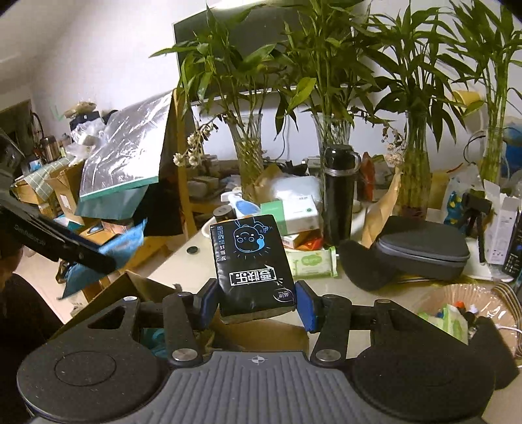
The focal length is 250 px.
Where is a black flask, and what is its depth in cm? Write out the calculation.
Pixel: (337, 195)
Endpoints: (323, 195), (354, 195)
Size in the image = 354 - 323 = 31 px
True size: about 6.5 cm
Depth = focal length * true size / size in the image = 250 * 6.5 / 31 = 52.4 cm
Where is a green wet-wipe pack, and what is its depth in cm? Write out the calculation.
Pixel: (311, 262)
Endpoints: (310, 251), (311, 278)
Size in the image = sqrt((311 - 310)^2 + (278 - 251)^2) = 27 px
True size: about 5.6 cm
Depth = focal length * true size / size in the image = 250 * 5.6 / 27 = 51.9 cm
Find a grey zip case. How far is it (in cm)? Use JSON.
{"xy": [421, 247], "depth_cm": 39.3}
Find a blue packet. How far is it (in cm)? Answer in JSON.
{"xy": [126, 246], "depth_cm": 22.4}
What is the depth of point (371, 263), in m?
0.425
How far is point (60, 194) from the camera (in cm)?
96.7
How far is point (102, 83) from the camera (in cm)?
143.8
